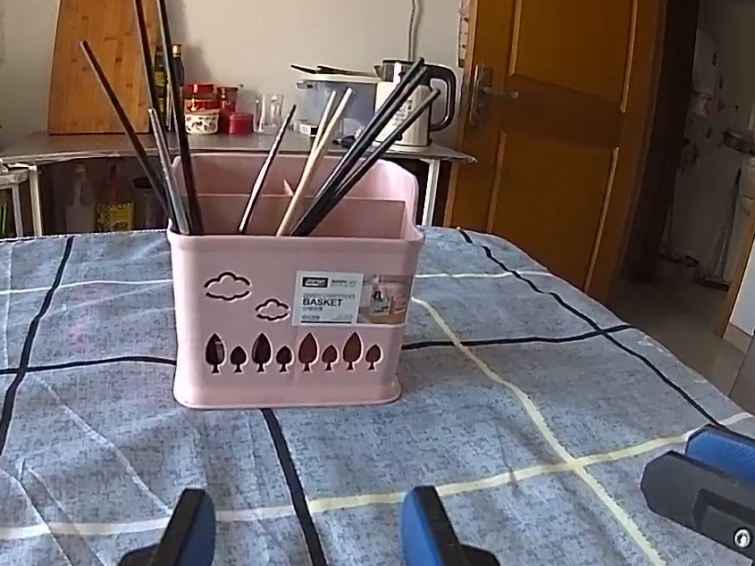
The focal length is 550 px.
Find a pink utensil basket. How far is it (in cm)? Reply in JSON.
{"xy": [280, 321], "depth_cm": 32.4}
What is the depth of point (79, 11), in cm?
127.4
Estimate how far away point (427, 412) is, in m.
0.347
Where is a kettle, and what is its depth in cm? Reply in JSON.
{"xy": [444, 75], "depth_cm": 124.4}
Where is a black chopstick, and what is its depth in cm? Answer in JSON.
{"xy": [260, 180], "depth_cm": 31.8}
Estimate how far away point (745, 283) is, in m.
2.189
